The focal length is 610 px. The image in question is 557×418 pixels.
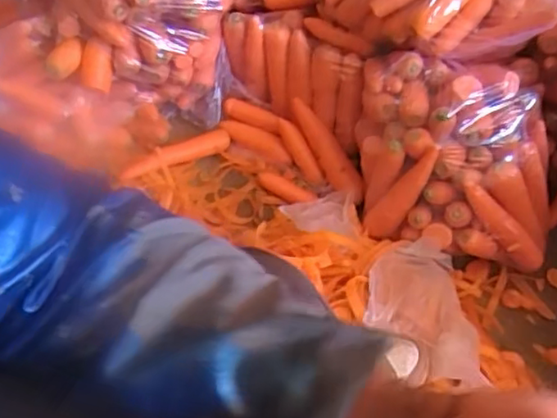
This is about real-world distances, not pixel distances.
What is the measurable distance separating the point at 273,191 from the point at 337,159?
139 millimetres

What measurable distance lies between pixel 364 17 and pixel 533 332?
2.027 feet

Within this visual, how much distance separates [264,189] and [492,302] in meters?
0.46

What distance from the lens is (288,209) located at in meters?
1.08

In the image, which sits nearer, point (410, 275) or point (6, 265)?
point (6, 265)

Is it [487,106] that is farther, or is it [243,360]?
[487,106]

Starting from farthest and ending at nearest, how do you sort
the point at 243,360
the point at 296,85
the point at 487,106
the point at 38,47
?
the point at 296,85, the point at 38,47, the point at 487,106, the point at 243,360

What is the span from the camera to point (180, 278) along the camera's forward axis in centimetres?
31.4

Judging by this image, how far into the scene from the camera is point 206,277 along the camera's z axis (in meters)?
0.32

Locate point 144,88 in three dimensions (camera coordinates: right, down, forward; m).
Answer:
(-0.265, -0.237, 1.195)

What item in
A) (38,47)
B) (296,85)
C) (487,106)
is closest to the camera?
(487,106)

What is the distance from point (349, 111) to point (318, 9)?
0.24m

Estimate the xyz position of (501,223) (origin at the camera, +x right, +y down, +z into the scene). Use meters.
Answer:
(0.365, 0.023, 1.016)

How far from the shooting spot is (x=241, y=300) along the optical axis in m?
0.31

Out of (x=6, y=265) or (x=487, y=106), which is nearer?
(x=6, y=265)

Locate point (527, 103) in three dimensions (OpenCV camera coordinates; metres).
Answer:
(0.405, -0.171, 0.999)

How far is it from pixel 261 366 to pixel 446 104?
2.520 ft

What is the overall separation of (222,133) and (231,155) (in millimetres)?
59

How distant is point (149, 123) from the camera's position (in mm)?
1209

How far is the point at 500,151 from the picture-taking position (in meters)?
0.99

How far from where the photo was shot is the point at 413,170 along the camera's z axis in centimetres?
101.2

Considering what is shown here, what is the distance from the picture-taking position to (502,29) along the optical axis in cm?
98.2

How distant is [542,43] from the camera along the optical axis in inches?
38.95
